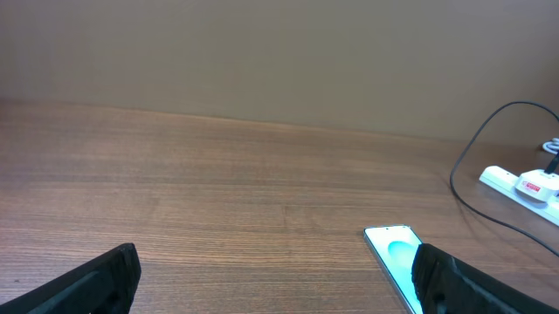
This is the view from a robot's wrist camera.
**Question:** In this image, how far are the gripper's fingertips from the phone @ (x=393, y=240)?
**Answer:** 30.0 cm

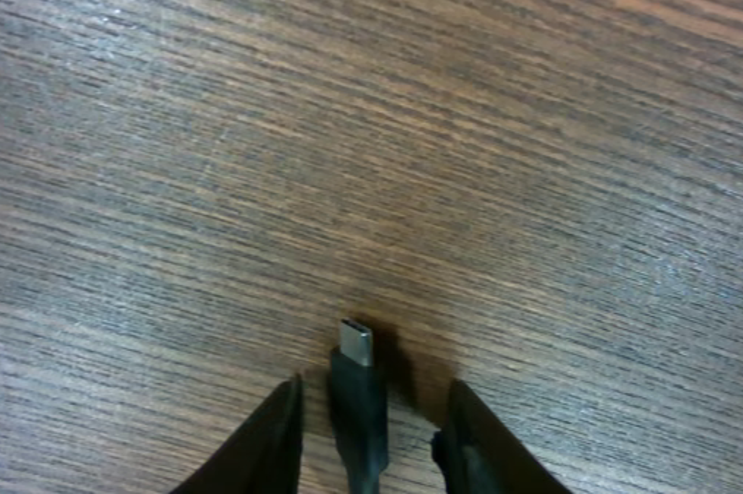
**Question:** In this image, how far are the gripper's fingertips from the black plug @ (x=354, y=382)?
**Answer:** 0.8 cm

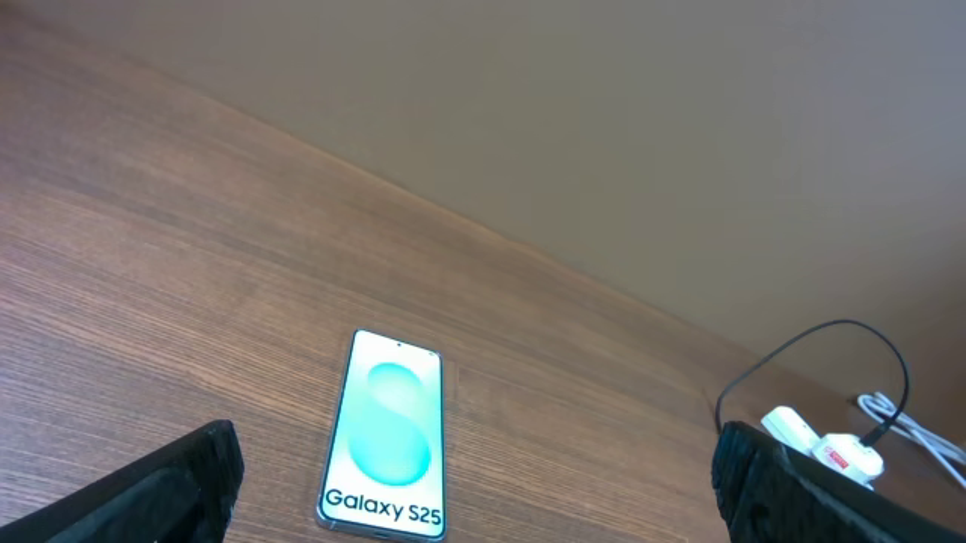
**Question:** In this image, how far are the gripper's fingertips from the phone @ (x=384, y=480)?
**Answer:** 20.0 cm

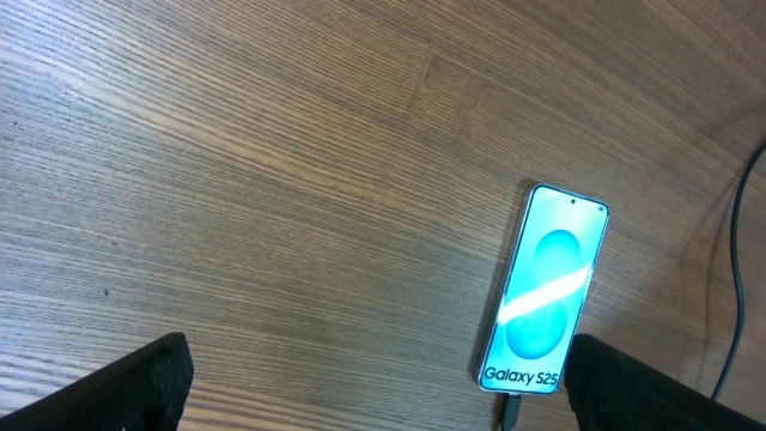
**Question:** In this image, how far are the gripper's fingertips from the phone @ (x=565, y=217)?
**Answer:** 21.4 cm

